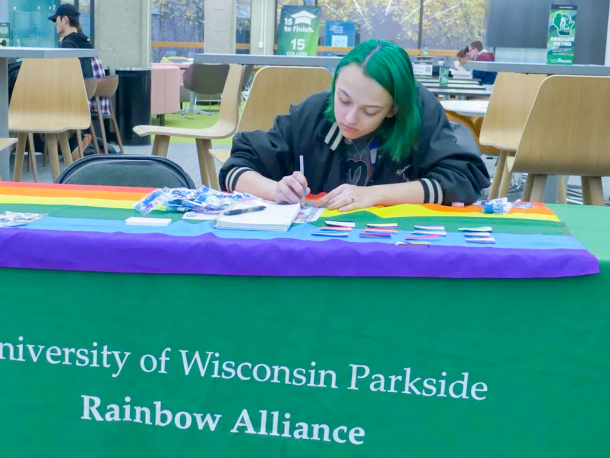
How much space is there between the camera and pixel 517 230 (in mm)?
1537

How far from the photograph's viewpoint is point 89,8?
9.63 m

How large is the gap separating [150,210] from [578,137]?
2358mm

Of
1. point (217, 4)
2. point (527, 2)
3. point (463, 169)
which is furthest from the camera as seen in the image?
point (217, 4)

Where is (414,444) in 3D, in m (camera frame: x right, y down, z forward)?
(0.18, 0.35, 1.39)

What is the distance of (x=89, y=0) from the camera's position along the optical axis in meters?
9.60

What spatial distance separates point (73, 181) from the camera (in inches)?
83.7

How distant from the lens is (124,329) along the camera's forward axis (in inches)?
55.5

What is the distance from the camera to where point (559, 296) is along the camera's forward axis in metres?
1.35

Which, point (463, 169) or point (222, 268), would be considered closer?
point (222, 268)

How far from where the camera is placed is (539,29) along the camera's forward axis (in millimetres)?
11137

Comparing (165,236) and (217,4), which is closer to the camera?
(165,236)

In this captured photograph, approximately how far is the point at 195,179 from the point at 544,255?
516 cm

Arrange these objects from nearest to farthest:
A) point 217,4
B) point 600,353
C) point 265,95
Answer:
point 600,353, point 265,95, point 217,4

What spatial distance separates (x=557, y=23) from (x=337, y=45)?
2.29 metres

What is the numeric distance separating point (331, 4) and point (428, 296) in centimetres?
1616

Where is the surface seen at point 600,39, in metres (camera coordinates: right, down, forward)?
(5.02, -3.22, 14.50)

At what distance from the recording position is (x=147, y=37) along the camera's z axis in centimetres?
878

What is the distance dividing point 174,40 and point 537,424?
1573cm

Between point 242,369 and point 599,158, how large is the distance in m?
2.53

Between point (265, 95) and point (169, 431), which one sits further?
point (265, 95)

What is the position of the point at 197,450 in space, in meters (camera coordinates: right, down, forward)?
(-0.18, 0.37, 1.43)

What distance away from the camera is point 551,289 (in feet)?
4.44
